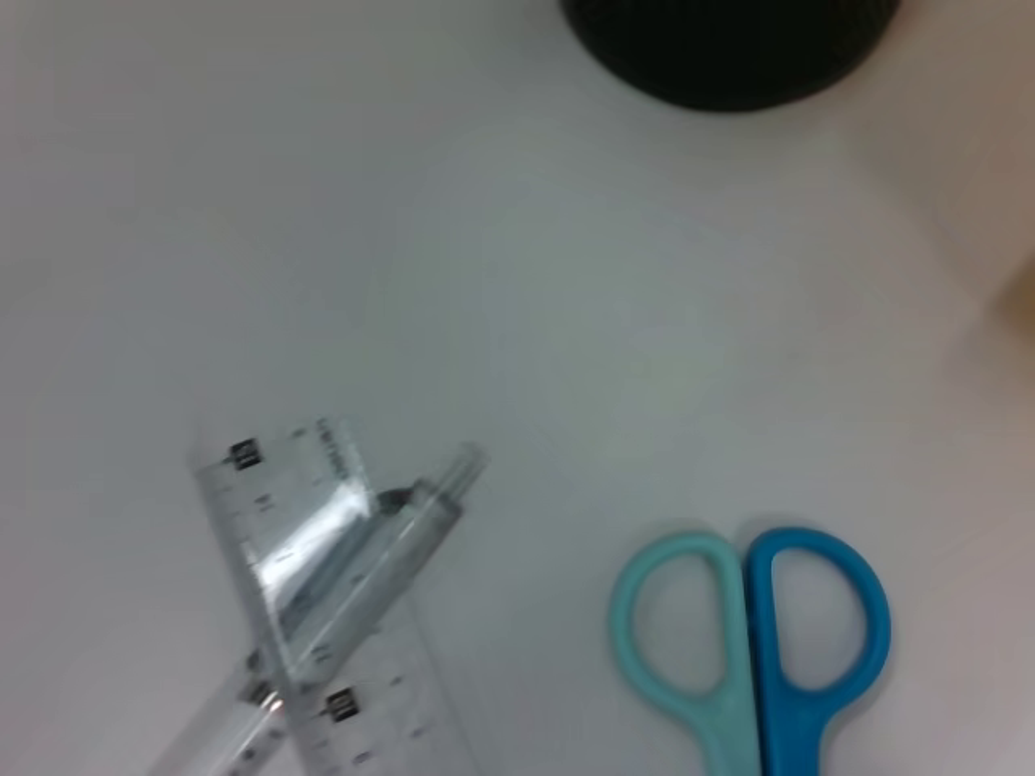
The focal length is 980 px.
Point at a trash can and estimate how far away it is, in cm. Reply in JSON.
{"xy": [705, 55], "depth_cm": 20.4}
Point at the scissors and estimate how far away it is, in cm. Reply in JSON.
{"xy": [773, 742], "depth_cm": 18.2}
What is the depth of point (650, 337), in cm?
20.5
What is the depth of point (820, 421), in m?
0.201
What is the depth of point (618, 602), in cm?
19.1
